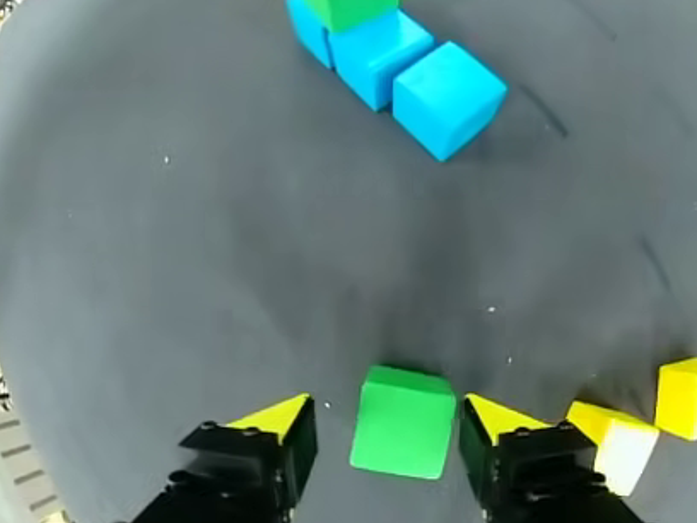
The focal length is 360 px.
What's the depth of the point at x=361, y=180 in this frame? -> 14.2 cm
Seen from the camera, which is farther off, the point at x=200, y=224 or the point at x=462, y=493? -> The point at x=200, y=224
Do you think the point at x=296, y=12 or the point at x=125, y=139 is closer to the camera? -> The point at x=296, y=12
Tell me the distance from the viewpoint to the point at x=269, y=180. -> 14.8 cm
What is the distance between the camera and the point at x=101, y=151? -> 16.6 cm
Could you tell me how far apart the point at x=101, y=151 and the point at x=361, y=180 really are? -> 15.5 cm
